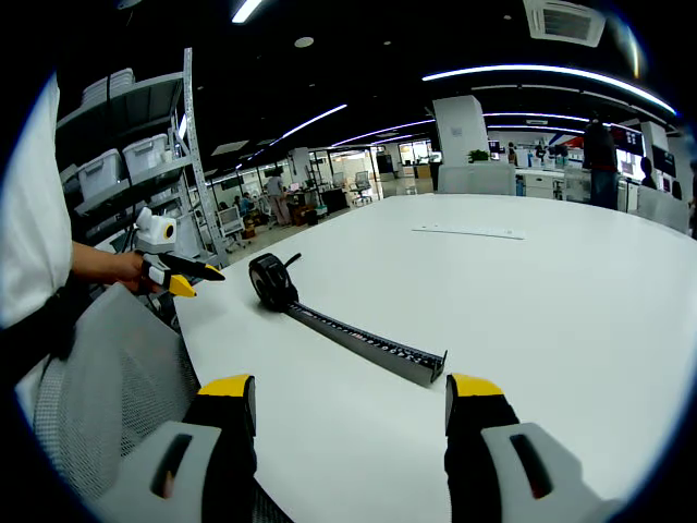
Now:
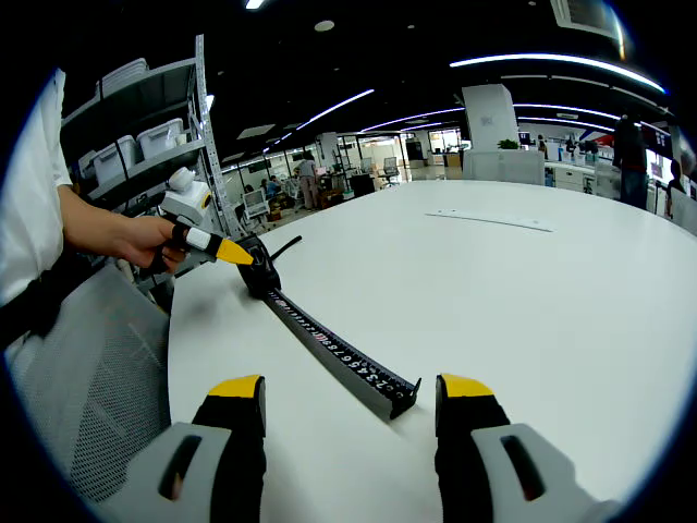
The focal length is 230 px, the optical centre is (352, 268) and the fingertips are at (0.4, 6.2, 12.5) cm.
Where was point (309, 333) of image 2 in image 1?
[346, 335]
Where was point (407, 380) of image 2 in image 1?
[436, 355]
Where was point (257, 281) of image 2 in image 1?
[278, 296]
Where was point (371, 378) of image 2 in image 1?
[409, 358]
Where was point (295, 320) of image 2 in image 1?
[327, 326]
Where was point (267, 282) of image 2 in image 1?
[287, 296]
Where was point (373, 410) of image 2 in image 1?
[413, 381]
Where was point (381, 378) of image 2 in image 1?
[416, 357]
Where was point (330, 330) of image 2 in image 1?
[362, 330]
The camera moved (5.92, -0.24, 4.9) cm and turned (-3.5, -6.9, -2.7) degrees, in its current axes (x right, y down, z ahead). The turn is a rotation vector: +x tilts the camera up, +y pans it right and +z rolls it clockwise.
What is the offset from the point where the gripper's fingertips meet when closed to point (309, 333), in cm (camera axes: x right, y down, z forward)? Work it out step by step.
Match in image 1: (346, 335)
Lens distortion: small
Without the rotation = (346, 335) rotated by (3.5, 6.9, 2.7) degrees = (371, 320)
Shift in x = 371 - 309 = 62 px
Pixels from centre = 371 - 352 = 19 px
Depth = (focal length * move right - pixels from centre * move ahead) / shift = (230 * 5.92 - 19 * 4.9) / 62 = (1361.6 - 93.1) / 62 = 1268.5 / 62 = 20.5 cm
Right of the camera ~ -4.0 cm
Down from the camera ~ 6.1 cm
Offset = (right, down, depth) - fingertips = (-4.0, 6.1, 20.5) - (0.4, 6.2, 12.5) = (-4.4, -0.1, 8.0) cm
Between the fingers? no
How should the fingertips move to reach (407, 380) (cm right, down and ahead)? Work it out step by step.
Match in image 1: (436, 355)
Lens distortion: too large to triangulate
Depth ~ 13.7 cm
Right of the camera ~ 3.6 cm
Down from the camera ~ 7.5 cm
Offset = (right, down, depth) - fingertips = (3.6, 7.5, 13.7) - (0.4, 6.2, 12.5) = (3.2, 1.3, 1.2) cm
Between the fingers? maybe
